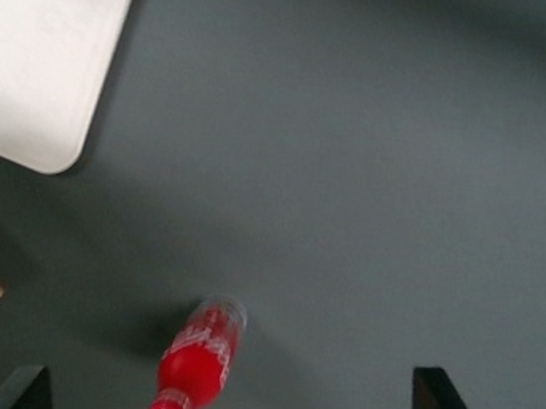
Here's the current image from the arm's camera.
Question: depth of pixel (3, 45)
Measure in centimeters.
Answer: 56.5

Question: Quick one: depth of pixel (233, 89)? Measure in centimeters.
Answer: 55.0

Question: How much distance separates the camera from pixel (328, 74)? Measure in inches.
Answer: 21.2

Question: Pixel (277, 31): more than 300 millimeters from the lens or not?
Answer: Yes.

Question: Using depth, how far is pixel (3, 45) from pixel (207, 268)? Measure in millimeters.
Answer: 285

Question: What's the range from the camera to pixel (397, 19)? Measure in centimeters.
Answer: 52.3

